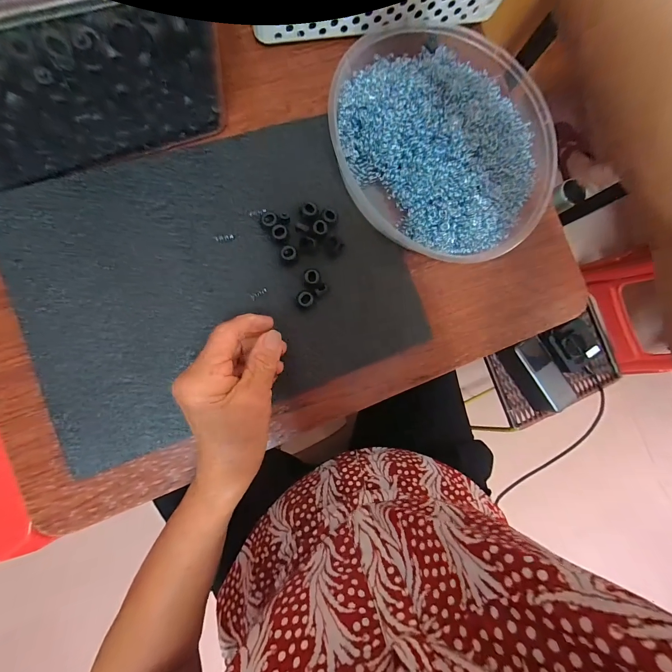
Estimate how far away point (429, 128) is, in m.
0.279
